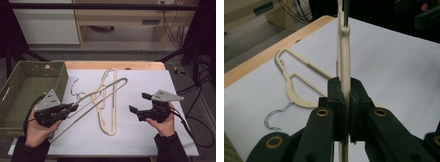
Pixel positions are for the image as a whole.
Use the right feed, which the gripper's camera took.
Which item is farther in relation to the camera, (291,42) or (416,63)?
(291,42)

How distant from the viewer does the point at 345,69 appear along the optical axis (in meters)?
0.091

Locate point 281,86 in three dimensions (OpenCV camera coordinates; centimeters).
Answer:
(-14.6, 1.4, 41.5)

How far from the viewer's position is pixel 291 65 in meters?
0.469

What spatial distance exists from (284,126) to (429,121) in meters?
0.324

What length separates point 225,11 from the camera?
3.837 ft

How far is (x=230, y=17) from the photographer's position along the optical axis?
1215 millimetres

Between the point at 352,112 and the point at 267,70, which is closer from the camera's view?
the point at 352,112

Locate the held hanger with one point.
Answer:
(344, 50)

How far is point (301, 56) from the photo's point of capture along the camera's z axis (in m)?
0.486

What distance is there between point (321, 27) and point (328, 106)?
0.589 metres

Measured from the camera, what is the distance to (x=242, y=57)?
148.3 centimetres

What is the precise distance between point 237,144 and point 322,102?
0.319 metres

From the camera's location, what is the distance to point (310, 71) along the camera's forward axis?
44.8 centimetres

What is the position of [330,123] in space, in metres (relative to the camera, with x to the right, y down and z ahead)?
(-0.001, 0.018, 0.064)

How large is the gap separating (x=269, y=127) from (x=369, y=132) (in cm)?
31.4

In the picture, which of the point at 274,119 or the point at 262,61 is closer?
the point at 274,119

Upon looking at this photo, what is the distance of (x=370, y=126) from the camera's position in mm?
69
